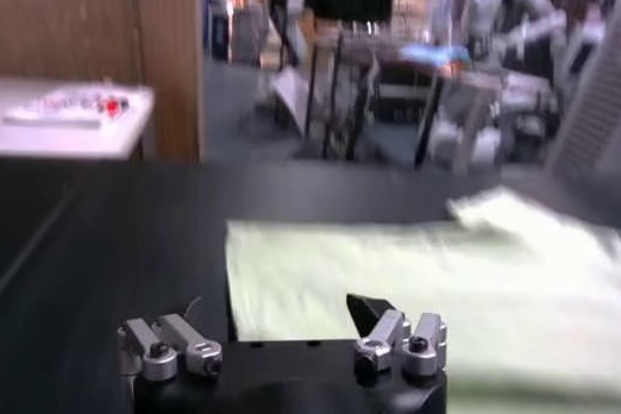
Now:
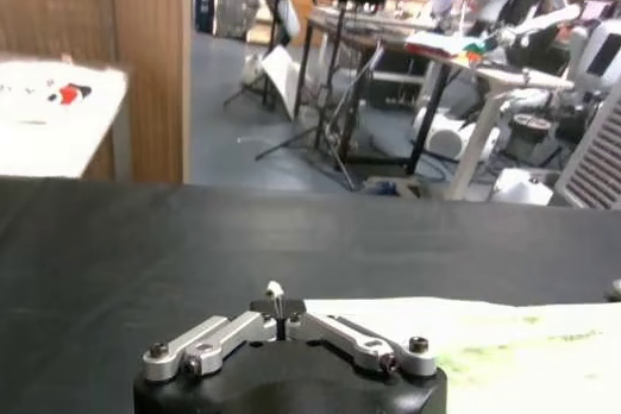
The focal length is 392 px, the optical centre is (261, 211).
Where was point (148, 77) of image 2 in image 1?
[170, 98]
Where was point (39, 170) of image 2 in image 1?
[98, 155]
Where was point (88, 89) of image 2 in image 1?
[126, 104]
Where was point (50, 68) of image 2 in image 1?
[97, 88]
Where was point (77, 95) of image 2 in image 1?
[119, 109]
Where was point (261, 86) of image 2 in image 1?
[272, 106]
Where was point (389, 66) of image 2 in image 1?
[395, 83]
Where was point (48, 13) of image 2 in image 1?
[89, 49]
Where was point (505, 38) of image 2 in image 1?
[496, 48]
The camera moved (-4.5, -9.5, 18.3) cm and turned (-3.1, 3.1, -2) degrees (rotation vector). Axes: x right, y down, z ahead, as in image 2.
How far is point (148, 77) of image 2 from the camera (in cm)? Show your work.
In image 1: (170, 98)
Lens distortion: small
Corrected for the turn = (170, 98) rotated by (3.1, -3.1, 2) degrees = (150, 69)
Disparity in y = 69 - 77 = -8 px, too small to triangulate
Estimated depth ~ 94.9 cm
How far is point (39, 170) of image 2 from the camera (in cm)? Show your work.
In image 1: (98, 155)
Lens distortion: small
Corrected for the turn = (98, 155) rotated by (3.1, -3.1, 2) degrees = (73, 125)
Disparity in y = 125 - 170 = -45 px
Pixels from centre = 125 - 211 = -86 px
Depth = (focal length * move down - pixels from centre * move ahead) / disparity = (392 * (-9.5) - (-86) * 18.3) / (-45) = (-3724 - (-1573.8)) / (-45) = -2150.2 / (-45) = 47.8 cm
